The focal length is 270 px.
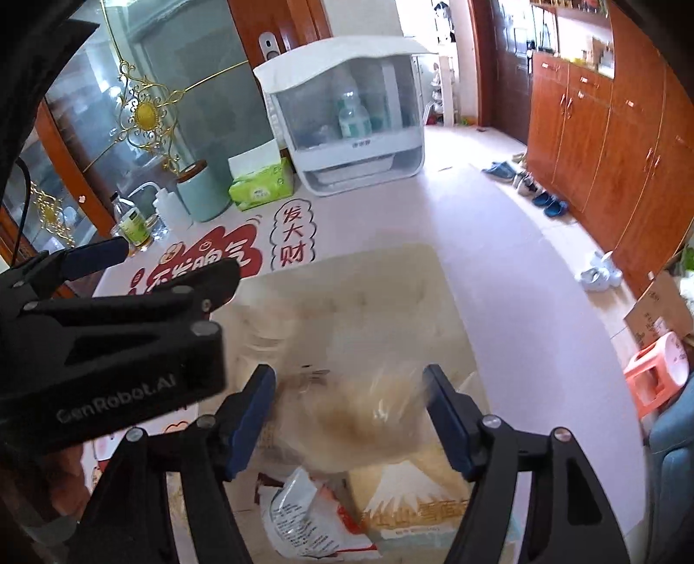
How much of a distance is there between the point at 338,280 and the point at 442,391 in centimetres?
20.8

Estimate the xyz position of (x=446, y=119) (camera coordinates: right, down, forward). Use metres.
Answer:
(1.099, -2.001, 2.307)

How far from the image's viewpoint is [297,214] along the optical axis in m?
0.484

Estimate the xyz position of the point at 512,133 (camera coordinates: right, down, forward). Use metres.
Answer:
(1.748, -1.756, 2.010)

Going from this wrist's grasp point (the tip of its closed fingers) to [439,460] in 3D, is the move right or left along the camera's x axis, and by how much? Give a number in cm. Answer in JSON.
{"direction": "right", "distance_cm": 6.3}

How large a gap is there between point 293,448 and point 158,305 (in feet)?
0.611

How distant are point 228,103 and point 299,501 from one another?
72.5cm

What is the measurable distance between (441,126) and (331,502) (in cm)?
318.2

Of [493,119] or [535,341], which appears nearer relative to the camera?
[535,341]

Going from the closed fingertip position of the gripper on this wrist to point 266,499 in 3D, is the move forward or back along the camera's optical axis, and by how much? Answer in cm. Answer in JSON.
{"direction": "forward", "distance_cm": 3.7}

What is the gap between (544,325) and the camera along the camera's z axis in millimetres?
259

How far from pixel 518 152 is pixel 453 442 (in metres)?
2.726

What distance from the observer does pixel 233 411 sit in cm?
8.2

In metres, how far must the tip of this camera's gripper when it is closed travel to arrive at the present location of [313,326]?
0.185

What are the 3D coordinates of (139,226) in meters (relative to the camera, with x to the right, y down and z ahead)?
(-0.577, -0.200, 0.544)

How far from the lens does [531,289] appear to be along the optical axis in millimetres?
291

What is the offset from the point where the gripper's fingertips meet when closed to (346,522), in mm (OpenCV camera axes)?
(-2, 142, 26)

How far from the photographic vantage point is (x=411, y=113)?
0.376 metres

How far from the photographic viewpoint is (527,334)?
0.852 feet

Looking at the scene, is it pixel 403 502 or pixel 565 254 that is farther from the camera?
pixel 565 254

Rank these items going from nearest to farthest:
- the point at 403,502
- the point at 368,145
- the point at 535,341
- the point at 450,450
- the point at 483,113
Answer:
1. the point at 450,450
2. the point at 403,502
3. the point at 535,341
4. the point at 368,145
5. the point at 483,113

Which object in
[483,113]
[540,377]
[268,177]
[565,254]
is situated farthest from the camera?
[483,113]

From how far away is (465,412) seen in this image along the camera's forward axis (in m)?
0.081

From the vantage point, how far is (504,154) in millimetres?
1823

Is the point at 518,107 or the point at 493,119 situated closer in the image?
the point at 518,107

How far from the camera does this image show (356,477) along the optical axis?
0.179 meters

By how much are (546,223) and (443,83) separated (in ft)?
6.418
